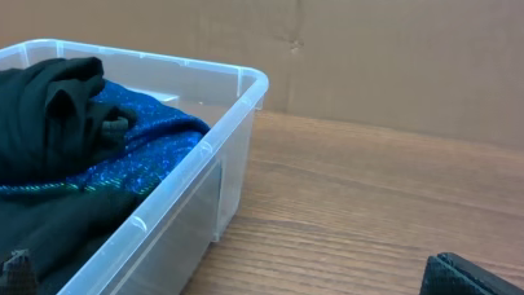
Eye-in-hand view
For alignment with the glittery blue cloth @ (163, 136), what lateral step should the arm take?
[a] right by 5 centimeters [b] left by 5 centimeters
Answer: [b] left by 5 centimeters
distance camera the glittery blue cloth
[a] 32 centimeters [b] 16 centimeters
Answer: [a] 32 centimeters
